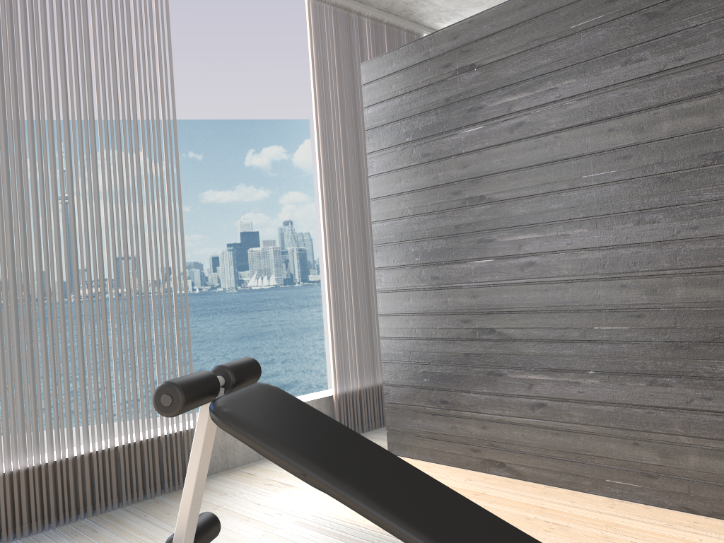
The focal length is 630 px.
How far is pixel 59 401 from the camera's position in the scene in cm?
268

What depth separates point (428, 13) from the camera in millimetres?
4340

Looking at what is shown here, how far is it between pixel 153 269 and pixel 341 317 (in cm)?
125

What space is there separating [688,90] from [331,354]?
2.35 m

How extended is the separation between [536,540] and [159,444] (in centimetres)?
208

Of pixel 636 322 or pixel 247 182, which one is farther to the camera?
pixel 247 182

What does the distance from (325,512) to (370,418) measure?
139 cm

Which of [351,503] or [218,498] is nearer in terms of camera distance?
[351,503]

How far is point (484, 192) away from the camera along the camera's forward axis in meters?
2.91

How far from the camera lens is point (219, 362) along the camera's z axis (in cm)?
3156

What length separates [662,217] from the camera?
7.71 ft

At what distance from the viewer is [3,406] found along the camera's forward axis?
2.53m

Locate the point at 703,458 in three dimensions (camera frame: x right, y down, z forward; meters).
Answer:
(1.24, 0.68, 2.28)

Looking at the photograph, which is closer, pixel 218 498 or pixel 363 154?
pixel 218 498

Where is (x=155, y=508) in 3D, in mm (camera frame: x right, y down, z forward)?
(-926, 1059, 2806)

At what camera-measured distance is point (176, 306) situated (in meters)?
3.09

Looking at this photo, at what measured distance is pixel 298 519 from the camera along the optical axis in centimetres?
254

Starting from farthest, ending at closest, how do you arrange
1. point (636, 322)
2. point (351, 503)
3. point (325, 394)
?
point (325, 394)
point (636, 322)
point (351, 503)

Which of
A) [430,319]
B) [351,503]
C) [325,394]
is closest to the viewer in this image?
[351,503]

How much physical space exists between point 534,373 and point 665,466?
0.62 meters

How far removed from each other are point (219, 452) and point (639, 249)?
2.27m

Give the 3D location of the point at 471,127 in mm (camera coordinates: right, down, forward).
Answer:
(516, -675, 2942)

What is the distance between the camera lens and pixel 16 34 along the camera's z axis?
104 inches
